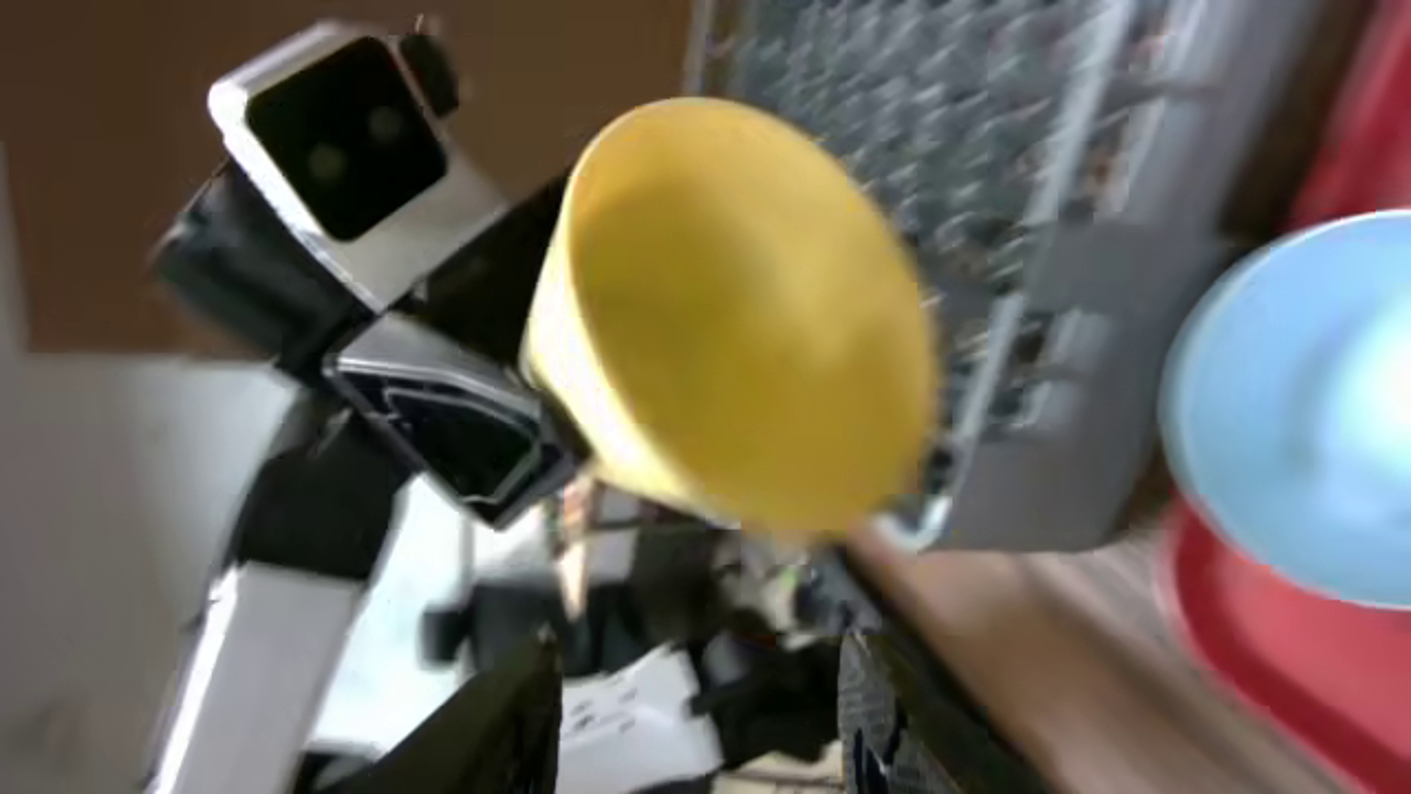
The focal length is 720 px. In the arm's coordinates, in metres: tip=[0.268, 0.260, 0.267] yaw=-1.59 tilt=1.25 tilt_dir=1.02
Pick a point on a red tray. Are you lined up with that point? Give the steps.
Red tray: pixel (1306, 651)
Where the gripper would land if lowered straight down: right of the picture
Gap right in the picture ≈ -0.085 m
Gap up in the picture ≈ -0.048 m
Picture right, in the arm's axes = (cos(yaw), sin(yaw)) = (cos(-1.59), sin(-1.59)) = (-0.019, -1.000)
Picture up, in the arm's axes = (-sin(yaw), cos(yaw)) = (1.000, -0.019)
Move = gap right * picture right + gap up * picture up = -0.085 * (-0.019, -1.000) + (-0.048) * (1.000, -0.019) = (-0.046, 0.086) m
New position = tip + move = (0.268, 0.260) + (-0.046, 0.086) = (0.222, 0.346) m
Distance to move = sqrt((-0.046)^2 + 0.086^2) = 0.098 m
Lined up (within 0.02 m)? 0.098 >= 0.02, so no
